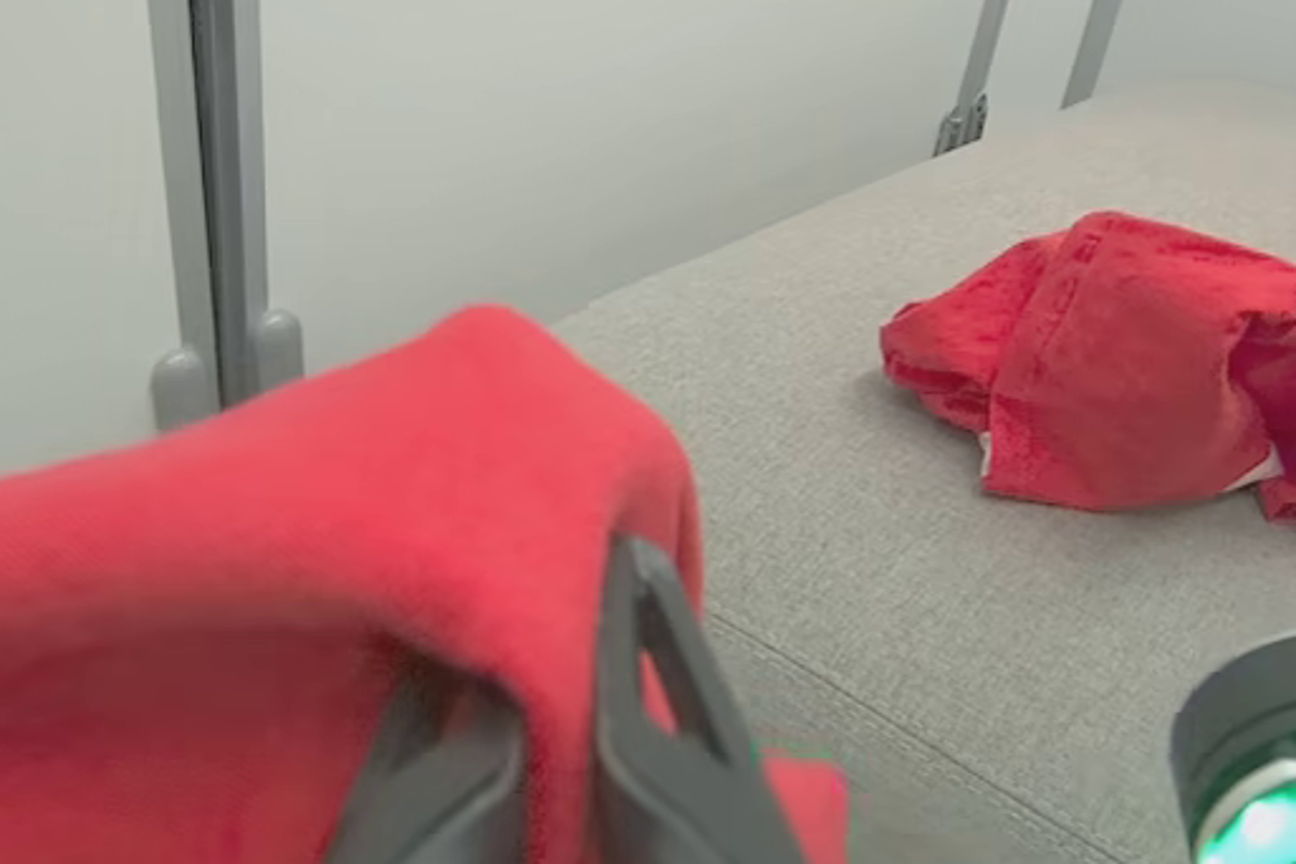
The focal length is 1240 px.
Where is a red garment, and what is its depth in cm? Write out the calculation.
Location: (1145, 357)
Endpoints: (1175, 501), (1212, 238)
Size in pixels = √((1212 − 1175)² + (501 − 238)²) = 266 px
Actual size ≈ 10.1 cm
Depth = focal length × actual size ÷ size in pixels = 1240 × 10.1 ÷ 266 = 47.1 cm
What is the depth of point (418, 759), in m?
0.079
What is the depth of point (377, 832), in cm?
7.3
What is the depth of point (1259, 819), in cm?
15.5
